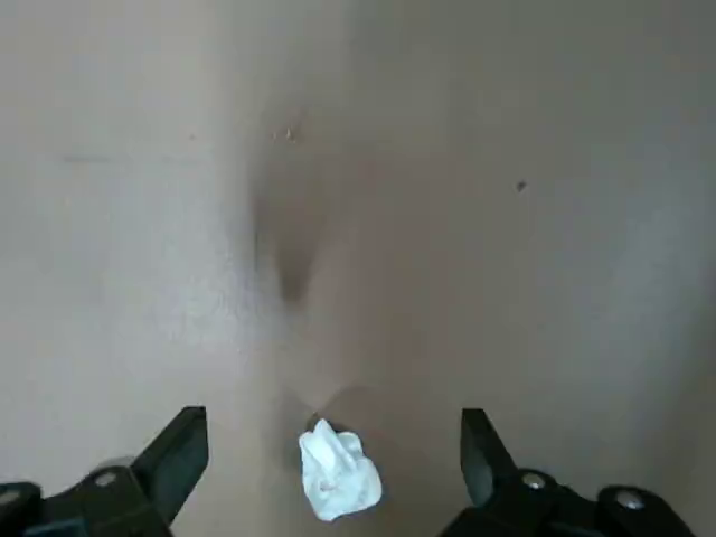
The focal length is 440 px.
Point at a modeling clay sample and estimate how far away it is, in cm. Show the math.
Location: (339, 473)
Opposite edges: (314, 428), (356, 513)
Span in the image = √((356 − 314)² + (513 − 428)²) = 95 px
True span ≈ 4.8 cm
Depth = focal length × true span / span in the image = 440 × 4.8 / 95 = 22.2 cm
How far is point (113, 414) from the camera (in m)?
0.21
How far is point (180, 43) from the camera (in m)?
0.17
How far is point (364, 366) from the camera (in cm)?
20.7
